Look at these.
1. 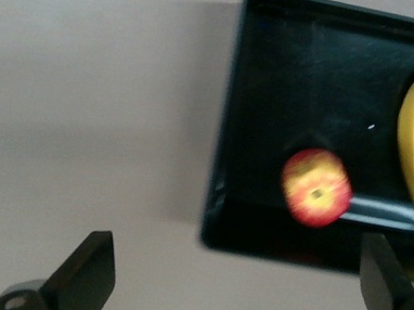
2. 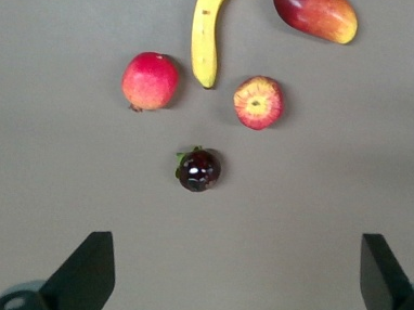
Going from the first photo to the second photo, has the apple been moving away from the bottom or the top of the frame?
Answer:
The bottom.
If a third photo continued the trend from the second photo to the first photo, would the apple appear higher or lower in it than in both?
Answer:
Lower.
